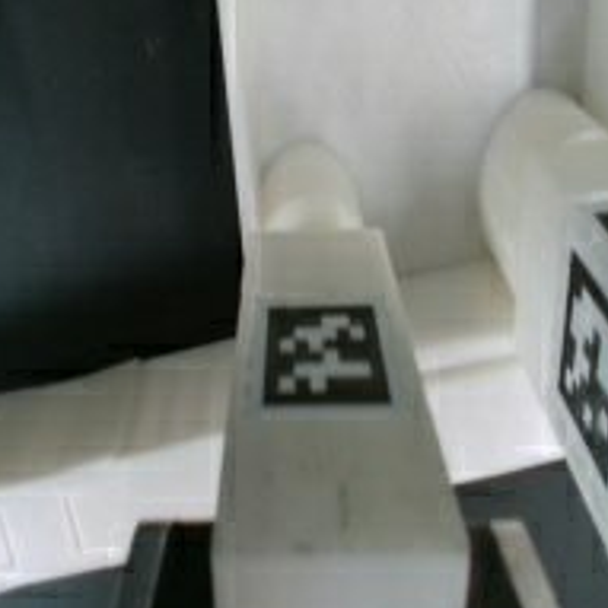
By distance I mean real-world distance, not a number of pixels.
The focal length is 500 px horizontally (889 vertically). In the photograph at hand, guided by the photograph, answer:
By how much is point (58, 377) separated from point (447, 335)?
0.424 ft

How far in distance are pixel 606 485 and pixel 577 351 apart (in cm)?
1.8

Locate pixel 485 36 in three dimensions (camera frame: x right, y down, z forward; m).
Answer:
(0.053, -0.044, 0.148)

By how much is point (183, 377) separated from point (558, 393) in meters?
0.11

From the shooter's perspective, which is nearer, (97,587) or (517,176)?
(517,176)

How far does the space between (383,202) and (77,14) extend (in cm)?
9.6

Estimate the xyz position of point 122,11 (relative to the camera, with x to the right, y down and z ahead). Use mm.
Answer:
(-52, -47, 142)

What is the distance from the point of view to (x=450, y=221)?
163 mm

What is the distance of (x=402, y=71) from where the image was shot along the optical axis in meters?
0.15

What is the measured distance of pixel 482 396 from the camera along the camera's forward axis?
148 mm

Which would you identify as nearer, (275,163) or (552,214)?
(552,214)

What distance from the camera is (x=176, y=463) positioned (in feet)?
0.49

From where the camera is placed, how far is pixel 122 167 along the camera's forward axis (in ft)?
0.51

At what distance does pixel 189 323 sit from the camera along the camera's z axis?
170mm

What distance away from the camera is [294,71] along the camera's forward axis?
14.8 cm

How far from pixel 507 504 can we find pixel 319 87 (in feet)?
0.38

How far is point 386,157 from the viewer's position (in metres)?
0.16

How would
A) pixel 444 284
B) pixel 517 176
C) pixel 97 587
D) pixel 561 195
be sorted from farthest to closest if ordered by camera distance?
1. pixel 97 587
2. pixel 444 284
3. pixel 517 176
4. pixel 561 195

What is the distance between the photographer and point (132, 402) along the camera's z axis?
0.536 feet

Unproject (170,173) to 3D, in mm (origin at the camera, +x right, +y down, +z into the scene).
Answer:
(-42, -23, 155)

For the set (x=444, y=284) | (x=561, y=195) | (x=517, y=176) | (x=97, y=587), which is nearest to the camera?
(x=561, y=195)

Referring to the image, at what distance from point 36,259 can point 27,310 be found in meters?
0.01

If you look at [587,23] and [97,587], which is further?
[97,587]
